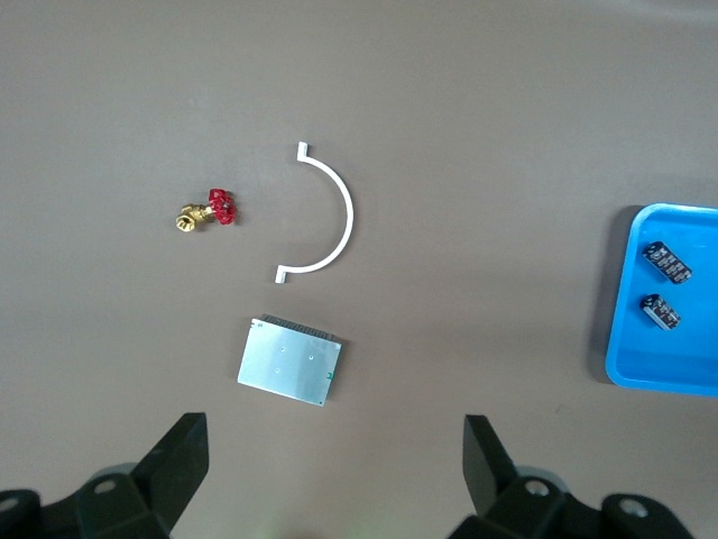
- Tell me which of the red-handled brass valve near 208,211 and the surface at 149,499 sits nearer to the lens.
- The surface at 149,499.
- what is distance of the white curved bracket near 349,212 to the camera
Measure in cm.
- 60.8 cm.
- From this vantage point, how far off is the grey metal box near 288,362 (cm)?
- 61.6 cm.
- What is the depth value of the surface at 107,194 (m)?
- 0.625 m.
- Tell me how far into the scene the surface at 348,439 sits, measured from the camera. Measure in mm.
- 671 mm.
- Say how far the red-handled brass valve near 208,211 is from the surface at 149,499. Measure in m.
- 0.528 m.
